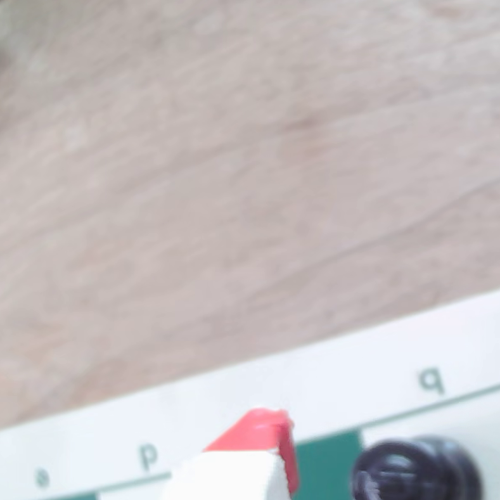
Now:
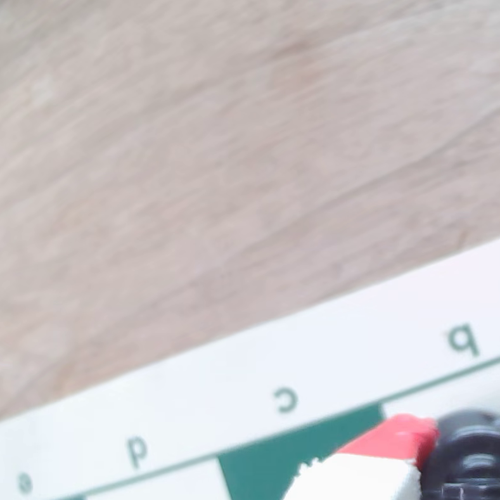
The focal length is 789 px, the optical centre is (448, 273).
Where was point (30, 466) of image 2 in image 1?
[48, 463]
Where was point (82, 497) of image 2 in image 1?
[95, 493]
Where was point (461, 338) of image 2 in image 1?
[429, 379]
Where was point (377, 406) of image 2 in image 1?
[357, 431]
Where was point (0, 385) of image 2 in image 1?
[24, 393]
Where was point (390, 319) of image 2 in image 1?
[371, 360]
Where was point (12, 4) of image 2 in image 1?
[47, 50]
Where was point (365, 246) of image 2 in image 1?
[355, 298]
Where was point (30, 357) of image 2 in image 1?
[55, 370]
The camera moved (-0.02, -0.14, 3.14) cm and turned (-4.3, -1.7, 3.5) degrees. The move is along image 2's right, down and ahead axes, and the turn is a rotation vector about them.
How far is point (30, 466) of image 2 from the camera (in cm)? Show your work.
Match in image 1: (48, 463)
Lens distortion: too large to triangulate
Depth ≈ 15.8 cm
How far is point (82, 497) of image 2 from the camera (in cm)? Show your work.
Match in image 1: (95, 493)
Lens distortion: too large to triangulate
Depth ≈ 15.5 cm
